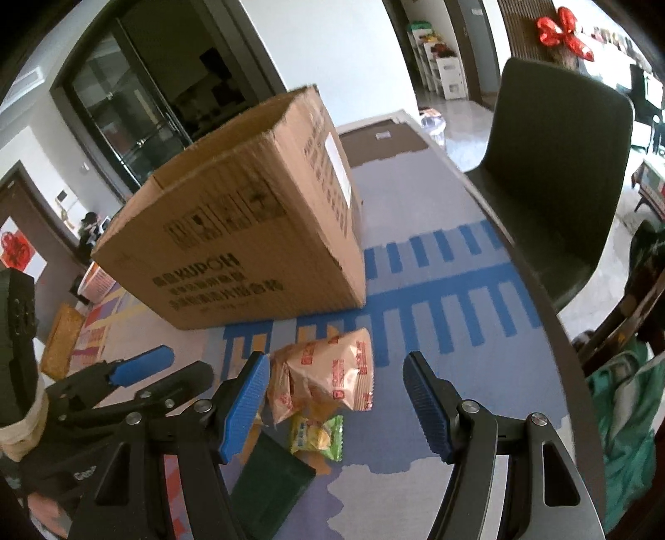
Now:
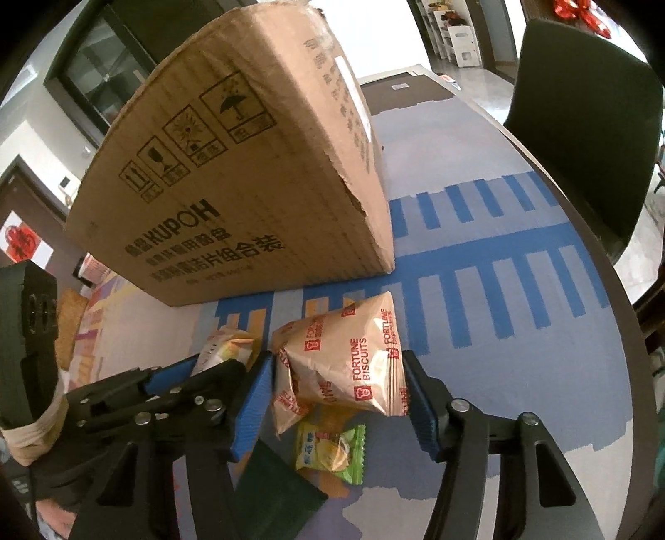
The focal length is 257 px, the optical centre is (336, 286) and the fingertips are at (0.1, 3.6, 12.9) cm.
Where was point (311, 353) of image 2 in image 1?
[305, 367]
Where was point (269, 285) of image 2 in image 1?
[269, 315]
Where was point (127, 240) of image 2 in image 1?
[156, 273]
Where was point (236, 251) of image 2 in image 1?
[248, 289]
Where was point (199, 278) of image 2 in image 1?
[212, 307]
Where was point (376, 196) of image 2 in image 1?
[352, 252]
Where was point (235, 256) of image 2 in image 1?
[246, 293]
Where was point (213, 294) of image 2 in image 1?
[221, 320]
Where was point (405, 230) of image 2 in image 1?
[375, 274]
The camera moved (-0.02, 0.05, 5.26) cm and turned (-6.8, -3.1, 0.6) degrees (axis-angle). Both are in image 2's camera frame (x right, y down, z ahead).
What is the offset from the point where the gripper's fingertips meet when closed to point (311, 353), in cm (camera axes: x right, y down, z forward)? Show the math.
Match in image 1: (305, 367)
Lens distortion: too large to triangulate
Estimated depth ≈ 10.4 cm
Right of the camera = (x - centre x) · depth / focal length = (311 - 336) · 10.4 / 257 = -1.0 cm
Down from the camera = (y - centre y) · depth / focal length = (353 - 286) · 10.4 / 257 = 2.7 cm
Offset = (right, down, depth) - fingertips = (-1.0, 2.7, 10.4) - (0.1, 3.6, 12.9) = (-1.1, -0.9, -2.5) cm
Between the fingers? maybe
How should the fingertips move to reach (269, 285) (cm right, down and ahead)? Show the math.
Match in image 1: (269, 315)
Lens distortion: small
Corrected for the turn = (269, 315) rotated by (6.8, 3.1, -0.6) degrees = (284, 285)
Disparity in x = 284 - 269 = 15 px
Pixels from centre = 284 - 336 = -52 px
Depth = (focal length · move right - pixels from centre · move ahead) / disparity = (257 · (-0.02) - (-52) · 5.26) / 15 = (-5.14 - (-273.52)) / 15 = 268.38 / 15 = 17.9 cm
Right of the camera ≈ -4.8 cm
Down from the camera ≈ 0.0 cm
Offset = (right, down, depth) - fingertips = (-4.8, 0.0, 17.9) - (0.1, 3.6, 12.9) = (-4.9, -3.6, 5.0) cm
Between the fingers? no
